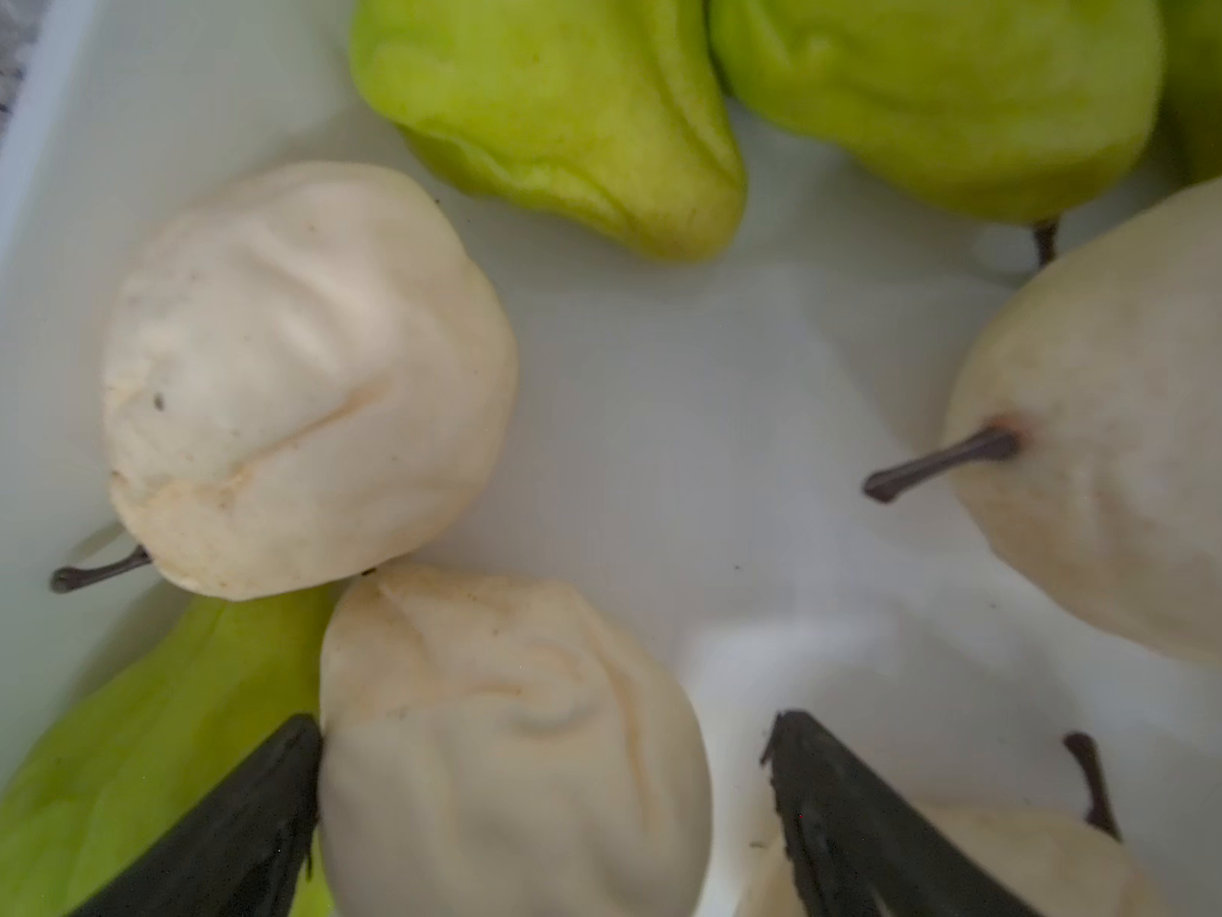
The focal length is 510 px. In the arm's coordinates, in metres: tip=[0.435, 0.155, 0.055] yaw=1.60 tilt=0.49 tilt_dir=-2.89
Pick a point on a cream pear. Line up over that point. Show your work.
Cream pear: pixel (505, 738)
Spot straight below the gripper: (539, 748)
Offset right in the picture ≈ -0.004 m
Offset up in the picture ≈ 0.010 m
Picture right, in the arm's axes = (cos(yaw), sin(yaw)) = (cos(1.60), sin(1.60)) = (-0.029, 1.000)
Picture up, in the arm's axes = (-sin(yaw), cos(yaw)) = (-1.000, -0.029)
Move = offset right × picture right + offset up × picture up = -0.004 × (-0.029, 1.000) + 0.010 × (-1.000, -0.029) = (-0.010, -0.004) m
New position = tip + move = (0.435, 0.155) + (-0.010, -0.004) = (0.425, 0.151) m
Distance to move = √((-0.010)² + (-0.004)²) = 0.011 m
Lined up to begin with (within 0.02 m)? 0.011 < 0.02, so yes
